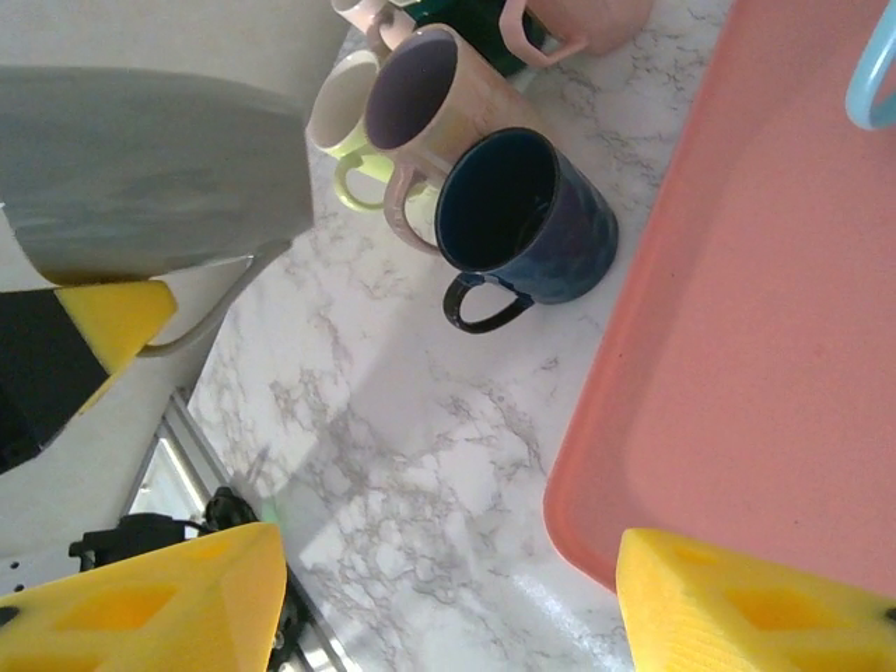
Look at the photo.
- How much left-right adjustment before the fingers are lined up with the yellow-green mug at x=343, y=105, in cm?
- Around 9.0 cm to the left.
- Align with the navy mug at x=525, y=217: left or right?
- For the navy mug at x=525, y=217, it's right.
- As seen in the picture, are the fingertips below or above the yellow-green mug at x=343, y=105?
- The fingertips appear below the yellow-green mug at x=343, y=105 in the picture.
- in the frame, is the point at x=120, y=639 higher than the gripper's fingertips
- Nope.
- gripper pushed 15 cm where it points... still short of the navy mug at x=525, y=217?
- yep
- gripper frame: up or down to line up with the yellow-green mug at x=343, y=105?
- Move up.
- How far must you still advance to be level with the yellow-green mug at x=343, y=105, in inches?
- 16.4 in more.
